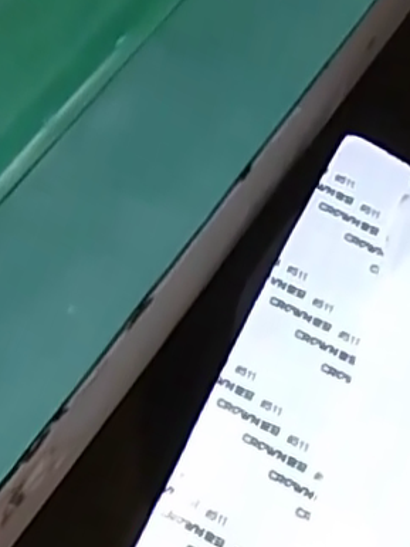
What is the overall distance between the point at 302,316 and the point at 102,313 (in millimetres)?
76

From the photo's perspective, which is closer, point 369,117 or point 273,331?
point 273,331

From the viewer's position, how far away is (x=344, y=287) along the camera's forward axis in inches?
11.06

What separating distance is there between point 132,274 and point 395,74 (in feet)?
1.132

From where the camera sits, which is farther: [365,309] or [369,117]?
[369,117]

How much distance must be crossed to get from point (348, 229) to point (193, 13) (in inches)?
3.53

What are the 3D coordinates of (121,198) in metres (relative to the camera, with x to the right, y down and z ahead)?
(-0.025, -0.023, 0.252)

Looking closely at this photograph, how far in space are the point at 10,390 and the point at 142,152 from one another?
0.081 meters

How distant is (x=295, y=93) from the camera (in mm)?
264

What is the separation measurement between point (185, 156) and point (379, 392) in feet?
0.322

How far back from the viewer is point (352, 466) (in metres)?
0.267

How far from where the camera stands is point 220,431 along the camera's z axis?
0.274 m

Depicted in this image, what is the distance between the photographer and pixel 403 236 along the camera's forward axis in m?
0.285

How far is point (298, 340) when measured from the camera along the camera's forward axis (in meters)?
0.278

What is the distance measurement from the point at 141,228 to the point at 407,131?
363 millimetres

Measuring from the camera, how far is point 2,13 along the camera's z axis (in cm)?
28.2

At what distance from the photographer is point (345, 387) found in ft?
0.896

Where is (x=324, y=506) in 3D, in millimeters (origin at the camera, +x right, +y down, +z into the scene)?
(37, 72, 264)

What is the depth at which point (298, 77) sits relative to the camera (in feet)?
0.868

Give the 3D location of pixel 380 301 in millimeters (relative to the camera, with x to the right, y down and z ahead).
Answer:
(59, 9, 279)
